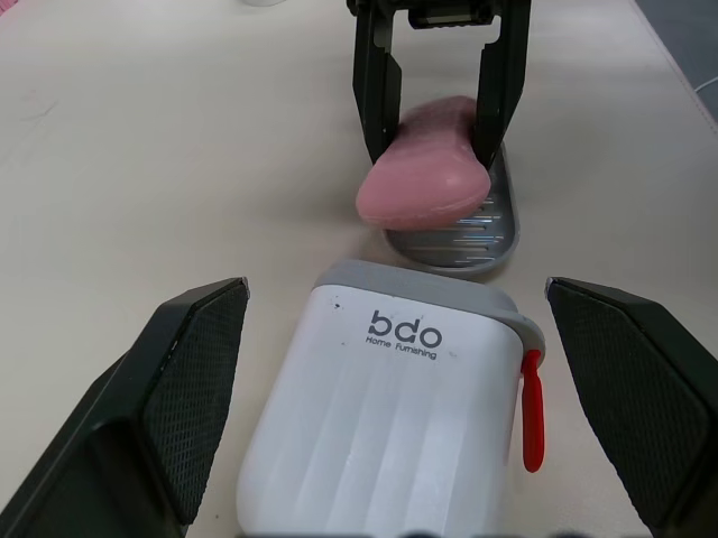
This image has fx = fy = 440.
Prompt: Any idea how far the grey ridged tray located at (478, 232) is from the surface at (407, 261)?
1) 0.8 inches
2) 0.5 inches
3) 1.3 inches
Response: 3

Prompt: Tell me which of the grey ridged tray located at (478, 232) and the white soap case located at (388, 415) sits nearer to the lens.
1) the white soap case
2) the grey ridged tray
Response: 1

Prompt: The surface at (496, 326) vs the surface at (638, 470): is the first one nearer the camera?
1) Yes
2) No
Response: 2

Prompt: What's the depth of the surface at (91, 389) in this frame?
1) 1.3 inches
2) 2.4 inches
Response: 2

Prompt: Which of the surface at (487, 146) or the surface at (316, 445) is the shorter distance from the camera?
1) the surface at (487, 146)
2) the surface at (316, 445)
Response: 2

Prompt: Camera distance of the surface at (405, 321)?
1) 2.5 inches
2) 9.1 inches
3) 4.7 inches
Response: 3

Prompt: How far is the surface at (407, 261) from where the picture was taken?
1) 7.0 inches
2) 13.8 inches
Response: 1

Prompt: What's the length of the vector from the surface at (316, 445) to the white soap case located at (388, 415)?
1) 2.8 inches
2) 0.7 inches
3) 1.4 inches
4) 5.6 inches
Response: 2

